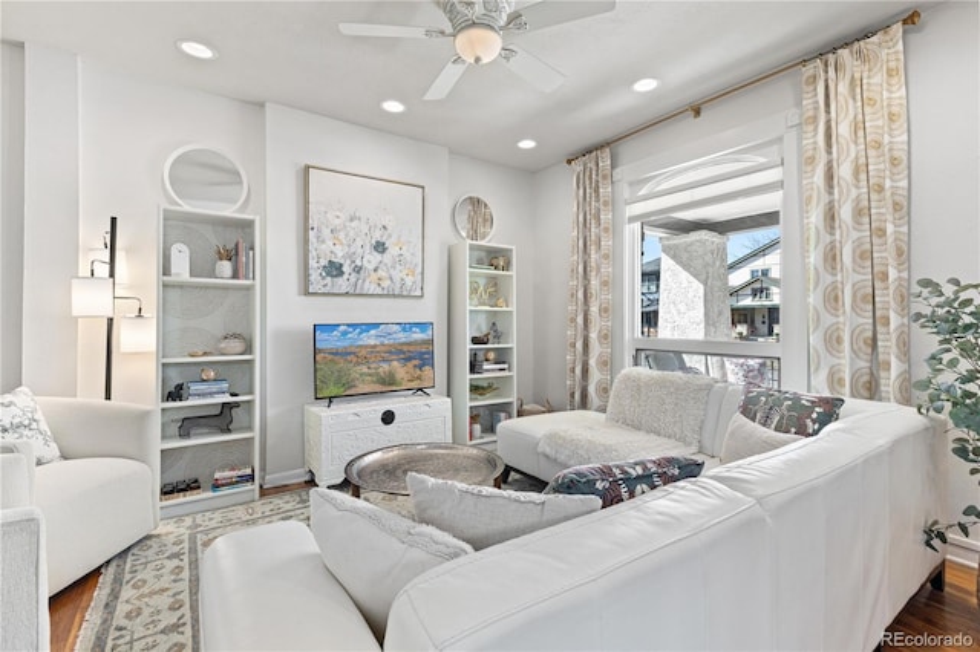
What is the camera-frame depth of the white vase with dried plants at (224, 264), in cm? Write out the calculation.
Edge pixels: (224, 245), (224, 279)
True size parallel to the image plane: about 22.5 cm
Size in pixels = 279 - 245 = 34 px
Focal length: about 460 px
Distance = focal length * true size / size in pixels = 460 * 22.5 / 34 = 304.4 cm
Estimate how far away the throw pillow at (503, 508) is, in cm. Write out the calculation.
Edge pixels: (405, 481), (601, 507)
True size parallel to the image plane: about 40.4 cm
Size in pixels = sqrt((601 - 405)^2 + (507 - 481)^2) = 198 px
Distance = focal length * true size / size in pixels = 460 * 40.4 / 198 = 93.9 cm
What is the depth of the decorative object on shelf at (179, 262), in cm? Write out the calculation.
Edge pixels: (180, 242), (180, 278)
True size parallel to the image plane: about 22.7 cm
Size in pixels = 278 - 242 = 36 px
Distance = focal length * true size / size in pixels = 460 * 22.7 / 36 = 290.1 cm
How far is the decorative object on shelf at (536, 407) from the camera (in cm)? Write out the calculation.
Edge pixels: (517, 408), (552, 408)
True size parallel to the image plane: about 33.5 cm
Size in pixels = 552 - 517 = 35 px
Distance = focal length * true size / size in pixels = 460 * 33.5 / 35 = 440.3 cm
